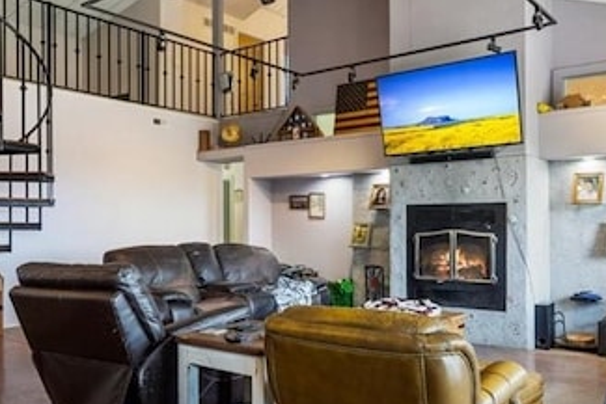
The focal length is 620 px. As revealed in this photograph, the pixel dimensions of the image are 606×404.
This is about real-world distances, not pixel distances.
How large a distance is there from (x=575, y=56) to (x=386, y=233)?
2762mm

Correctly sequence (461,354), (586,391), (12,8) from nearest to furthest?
1. (461,354)
2. (586,391)
3. (12,8)

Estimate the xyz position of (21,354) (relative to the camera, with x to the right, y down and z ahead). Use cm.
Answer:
(-255, 139, 548)

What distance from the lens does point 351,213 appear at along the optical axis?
25.6ft

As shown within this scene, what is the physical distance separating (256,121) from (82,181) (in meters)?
2.53

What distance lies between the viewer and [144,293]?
122 inches

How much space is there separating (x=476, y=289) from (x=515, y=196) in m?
0.99

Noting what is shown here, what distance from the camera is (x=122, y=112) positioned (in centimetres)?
804

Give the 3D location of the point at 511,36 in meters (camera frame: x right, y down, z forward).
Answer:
(1.97, -1.55, 5.97)

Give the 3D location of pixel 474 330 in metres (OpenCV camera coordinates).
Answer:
(1.70, 1.29, 6.09)

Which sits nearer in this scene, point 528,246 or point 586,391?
point 586,391

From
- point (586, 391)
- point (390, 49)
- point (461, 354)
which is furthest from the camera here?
point (390, 49)

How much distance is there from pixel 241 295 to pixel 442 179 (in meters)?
2.36

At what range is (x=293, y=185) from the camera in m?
8.40

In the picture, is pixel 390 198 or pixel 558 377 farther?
pixel 390 198

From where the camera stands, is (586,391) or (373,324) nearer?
(373,324)

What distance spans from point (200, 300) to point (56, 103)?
128 inches

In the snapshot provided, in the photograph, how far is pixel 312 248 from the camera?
817 centimetres

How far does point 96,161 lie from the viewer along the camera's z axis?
7723 mm

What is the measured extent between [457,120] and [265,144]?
9.39ft

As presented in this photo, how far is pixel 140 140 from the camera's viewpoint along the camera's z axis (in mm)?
8242

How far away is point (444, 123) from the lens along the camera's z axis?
19.9 feet

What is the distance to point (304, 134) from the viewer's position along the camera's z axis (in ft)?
25.8
